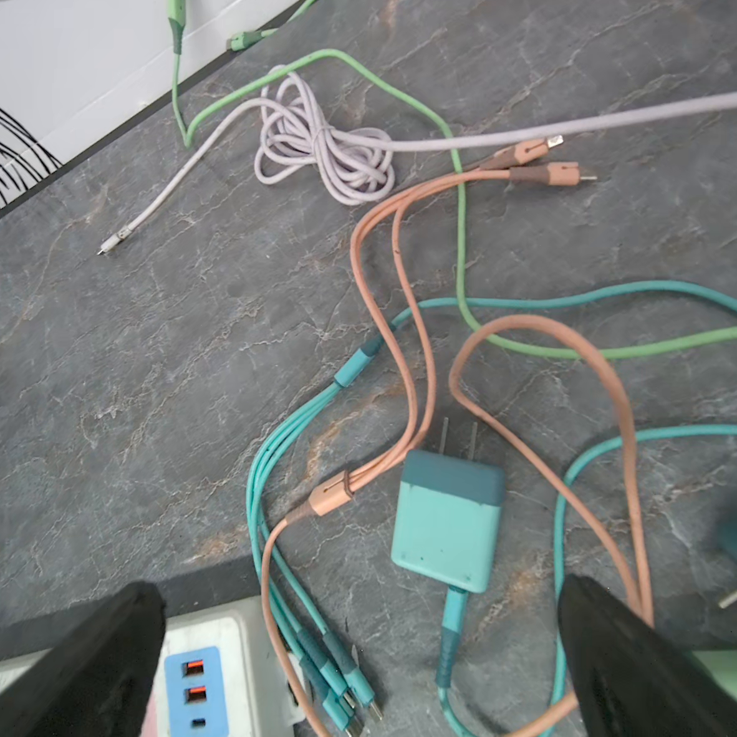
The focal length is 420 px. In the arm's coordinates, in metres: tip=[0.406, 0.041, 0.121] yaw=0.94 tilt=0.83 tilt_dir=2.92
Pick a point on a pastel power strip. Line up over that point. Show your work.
Pastel power strip: pixel (221, 675)
Spot straight below the gripper: (437, 549)
Gap right in the image ≈ -0.101 m
Gap up in the image ≈ -0.053 m
Image right, in the arm's axes = (cos(yaw), sin(yaw)) = (cos(0.94), sin(0.94)) = (0.590, 0.808)
Image up, in the arm's axes = (-sin(yaw), cos(yaw)) = (-0.808, 0.590)
Move = gap right × image right + gap up × image up = -0.101 × (0.590, 0.808) + (-0.053) × (-0.808, 0.590) = (-0.017, -0.113) m
Goal = tip + move = (0.406, 0.041) + (-0.017, -0.113) = (0.389, -0.072) m
Length of the move = √((-0.017)² + (-0.113)²) = 0.114 m
Lined up before moving (within 0.02 m)? 0.114 ≥ 0.02, so no
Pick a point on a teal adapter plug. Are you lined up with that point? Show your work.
Teal adapter plug: pixel (448, 519)
Spot straight below the gripper: (437, 549)
Gap right in the image ≈ 0.005 m
Gap up in the image ≈ 0.011 m
Image right, in the arm's axes = (cos(yaw), sin(yaw)) = (cos(0.94), sin(0.94)) = (0.590, 0.808)
Image up, in the arm's axes = (-sin(yaw), cos(yaw)) = (-0.808, 0.590)
Move = gap right × image right + gap up × image up = 0.005 × (0.590, 0.808) + 0.011 × (-0.808, 0.590) = (-0.006, 0.011) m
Goal = tip + move = (0.406, 0.041) + (-0.006, 0.011) = (0.400, 0.052) m
Length of the move = √((-0.006)² + 0.011²) = 0.013 m
Lined up (within 0.02 m)? 0.013 < 0.02, so yes
